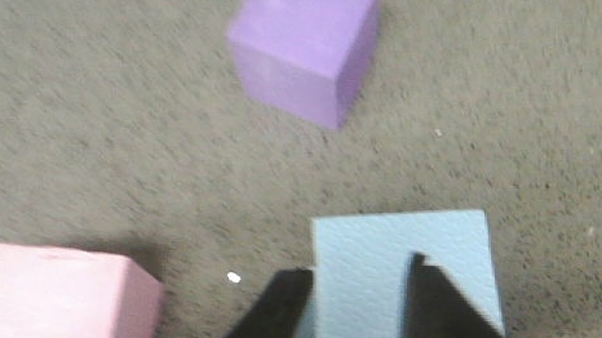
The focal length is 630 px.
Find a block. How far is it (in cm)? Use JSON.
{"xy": [301, 35], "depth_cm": 31.2}
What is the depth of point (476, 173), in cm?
35.2
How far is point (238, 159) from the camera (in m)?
0.352
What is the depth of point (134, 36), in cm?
38.1
